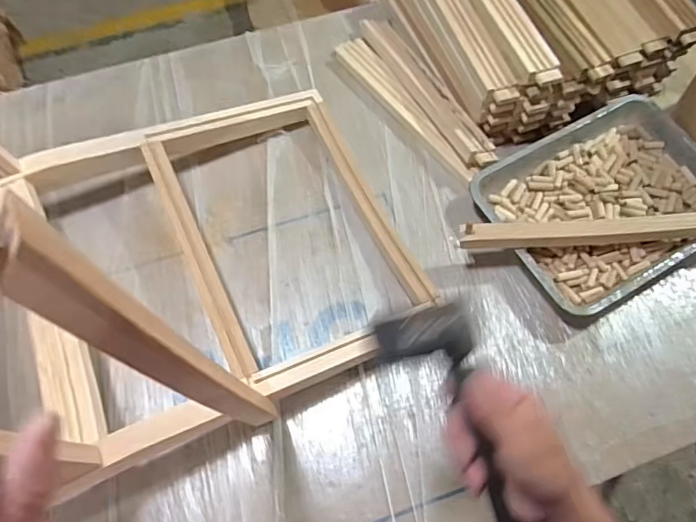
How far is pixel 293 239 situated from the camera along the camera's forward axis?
84.2 cm

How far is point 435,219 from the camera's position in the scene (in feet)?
2.733

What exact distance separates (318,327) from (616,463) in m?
0.471

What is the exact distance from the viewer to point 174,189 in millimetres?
816

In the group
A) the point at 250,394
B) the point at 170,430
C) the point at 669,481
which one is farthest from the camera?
the point at 669,481

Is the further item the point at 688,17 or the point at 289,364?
the point at 688,17

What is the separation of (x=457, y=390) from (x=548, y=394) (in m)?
0.373

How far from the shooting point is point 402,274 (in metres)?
0.766

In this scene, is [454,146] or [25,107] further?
[25,107]

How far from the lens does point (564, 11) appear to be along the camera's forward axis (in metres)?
0.855

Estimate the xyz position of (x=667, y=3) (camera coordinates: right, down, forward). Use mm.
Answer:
(532, -424, 819)

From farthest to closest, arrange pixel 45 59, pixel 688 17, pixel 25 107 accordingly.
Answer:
pixel 45 59, pixel 25 107, pixel 688 17

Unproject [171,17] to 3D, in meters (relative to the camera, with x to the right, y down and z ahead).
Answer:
(-0.716, -0.998, 2.288)

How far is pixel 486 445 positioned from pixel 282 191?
0.618m

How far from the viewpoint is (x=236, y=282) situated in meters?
0.808

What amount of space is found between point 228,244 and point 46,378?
1.028 ft

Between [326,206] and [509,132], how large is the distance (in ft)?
1.142

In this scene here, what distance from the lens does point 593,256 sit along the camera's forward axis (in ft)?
2.473

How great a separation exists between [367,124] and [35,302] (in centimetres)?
75.1

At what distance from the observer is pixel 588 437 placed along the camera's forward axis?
65.3 centimetres

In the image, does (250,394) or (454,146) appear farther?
(454,146)

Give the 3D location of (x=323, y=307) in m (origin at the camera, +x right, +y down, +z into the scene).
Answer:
(-0.035, 0.075, 0.780)

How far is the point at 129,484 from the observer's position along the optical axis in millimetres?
677
